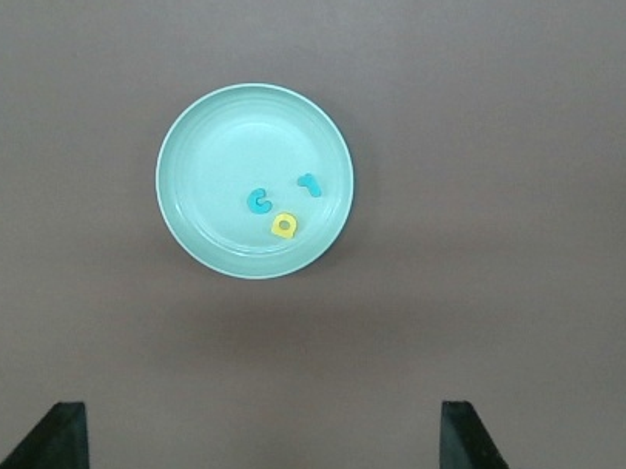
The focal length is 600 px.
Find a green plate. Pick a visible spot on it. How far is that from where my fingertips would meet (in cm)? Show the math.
Where the fingertips would meet: pixel (266, 414), depth ≈ 16.4 cm
Green plate: pixel (245, 139), depth ≈ 61.2 cm
Ahead = object depth - fingertip depth = 61.2 - 16.4 = 44.8 cm
Right of the fingertips ≈ -4.9 cm
Down from the fingertips ≈ -11.2 cm
Total distance = √(ahead² + right² + down²) = √(44.8² + (-4.9)² + (-11.2)²) = 46.4 cm
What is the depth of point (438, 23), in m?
0.595
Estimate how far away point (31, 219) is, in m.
0.635
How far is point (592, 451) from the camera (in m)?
0.665
